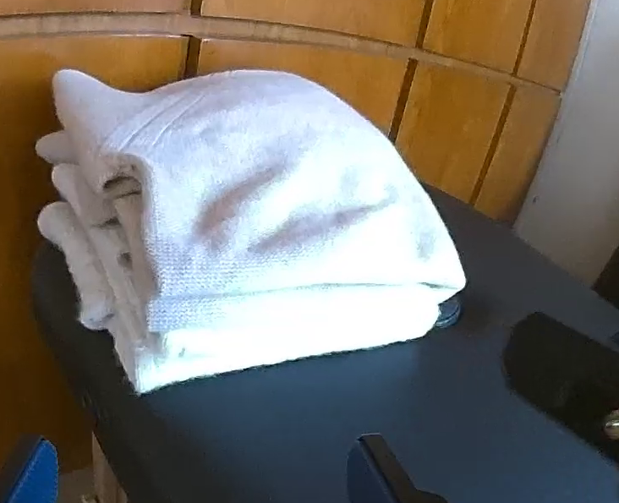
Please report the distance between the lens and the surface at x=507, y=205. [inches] roughly 48.8 in
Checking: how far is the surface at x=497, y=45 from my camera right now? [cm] roughly 82.9 cm
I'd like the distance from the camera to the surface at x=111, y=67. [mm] roughly 440 mm
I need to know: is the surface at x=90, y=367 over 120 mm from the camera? yes
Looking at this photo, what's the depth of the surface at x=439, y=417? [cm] roughly 32.4 cm
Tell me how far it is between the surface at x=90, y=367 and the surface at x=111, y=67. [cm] roughly 29.8 cm
